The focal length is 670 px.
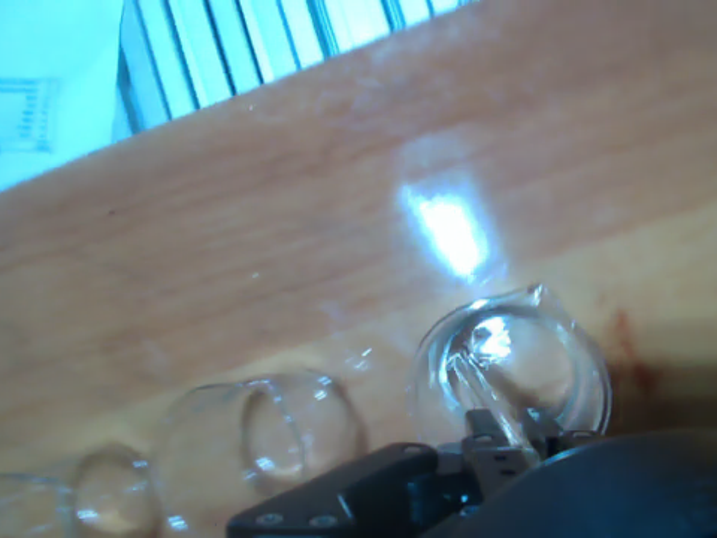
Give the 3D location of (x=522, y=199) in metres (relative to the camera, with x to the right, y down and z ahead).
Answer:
(0.097, -0.041, 0.397)

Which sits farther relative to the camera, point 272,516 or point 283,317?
point 283,317

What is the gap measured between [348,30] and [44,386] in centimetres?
30.8

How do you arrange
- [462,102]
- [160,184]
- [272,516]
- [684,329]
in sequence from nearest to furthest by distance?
1. [272,516]
2. [684,329]
3. [462,102]
4. [160,184]

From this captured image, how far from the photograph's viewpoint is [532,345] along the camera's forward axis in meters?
0.354

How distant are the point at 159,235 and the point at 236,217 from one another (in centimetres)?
5.4

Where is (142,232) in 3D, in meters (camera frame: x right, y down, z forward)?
(-0.141, -0.024, 0.450)

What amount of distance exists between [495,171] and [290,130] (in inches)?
5.18

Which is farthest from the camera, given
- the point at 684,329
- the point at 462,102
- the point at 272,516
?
the point at 462,102

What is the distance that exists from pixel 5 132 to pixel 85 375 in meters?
0.175

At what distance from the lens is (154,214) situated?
0.449 metres

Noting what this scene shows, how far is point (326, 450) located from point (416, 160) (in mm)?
187

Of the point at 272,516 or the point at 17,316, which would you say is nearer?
the point at 272,516

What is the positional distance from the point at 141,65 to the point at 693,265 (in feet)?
1.207

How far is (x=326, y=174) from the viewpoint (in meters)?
0.425

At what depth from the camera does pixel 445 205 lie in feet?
1.336

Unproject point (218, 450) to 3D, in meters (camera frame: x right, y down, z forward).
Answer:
(-0.088, 0.115, 0.434)

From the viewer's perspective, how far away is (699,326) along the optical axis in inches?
14.63

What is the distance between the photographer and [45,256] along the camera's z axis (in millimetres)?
465

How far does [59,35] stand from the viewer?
1.544 ft

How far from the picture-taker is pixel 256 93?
17.20 inches

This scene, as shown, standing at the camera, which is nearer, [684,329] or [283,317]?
[684,329]

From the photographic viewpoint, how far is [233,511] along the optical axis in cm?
43.2
